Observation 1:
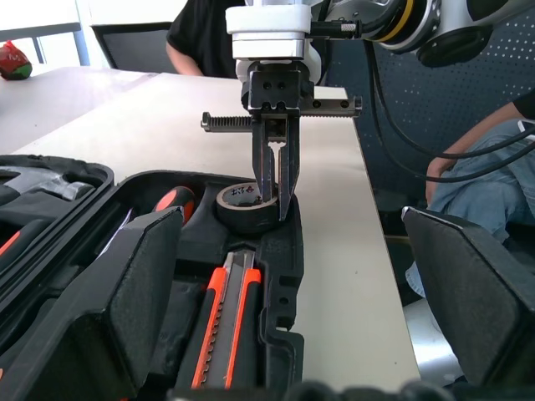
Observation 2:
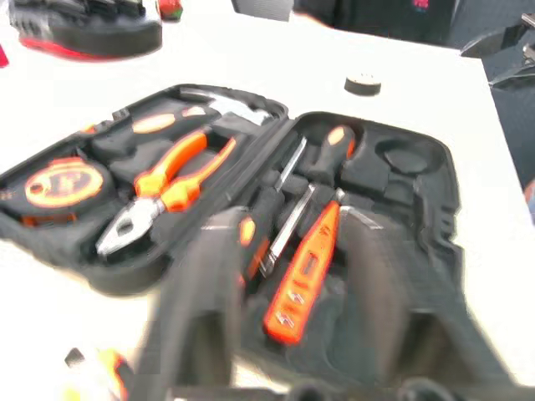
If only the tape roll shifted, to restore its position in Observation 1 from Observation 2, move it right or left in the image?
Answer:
left
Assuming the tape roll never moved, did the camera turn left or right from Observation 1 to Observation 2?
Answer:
left
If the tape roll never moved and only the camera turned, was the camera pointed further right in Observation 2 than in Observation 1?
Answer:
no
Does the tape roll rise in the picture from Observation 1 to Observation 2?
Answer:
yes
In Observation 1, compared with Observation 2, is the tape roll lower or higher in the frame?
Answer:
lower
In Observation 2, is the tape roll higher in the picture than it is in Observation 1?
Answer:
yes
